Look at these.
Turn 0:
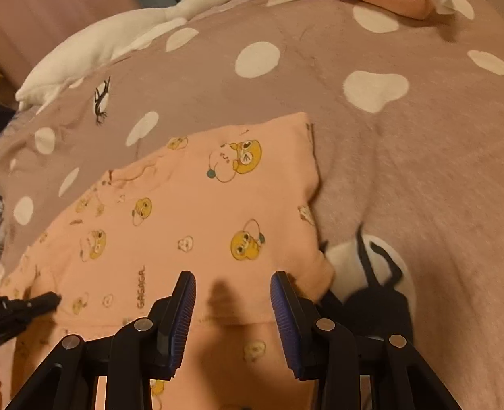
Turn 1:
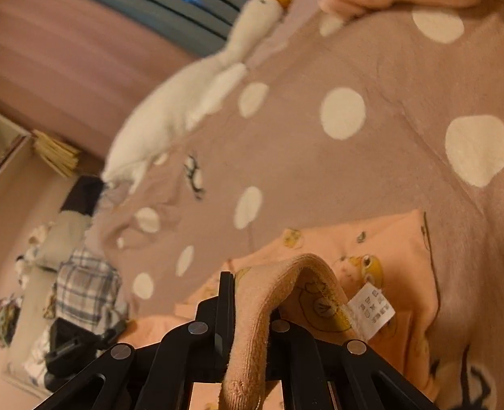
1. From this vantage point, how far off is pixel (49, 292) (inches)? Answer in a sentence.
Pixel (49, 292) sits about 30.5 inches away.
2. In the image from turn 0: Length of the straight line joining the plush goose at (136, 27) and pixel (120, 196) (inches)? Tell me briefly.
About 20.7 inches apart.
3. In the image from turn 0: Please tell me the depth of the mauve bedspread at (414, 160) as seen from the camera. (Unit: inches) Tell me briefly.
Estimated at 5.1 inches.
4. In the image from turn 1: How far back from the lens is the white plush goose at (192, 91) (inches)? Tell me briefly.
Close to 22.4 inches.
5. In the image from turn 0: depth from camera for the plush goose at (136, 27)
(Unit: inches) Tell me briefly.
Approximately 18.7 inches.
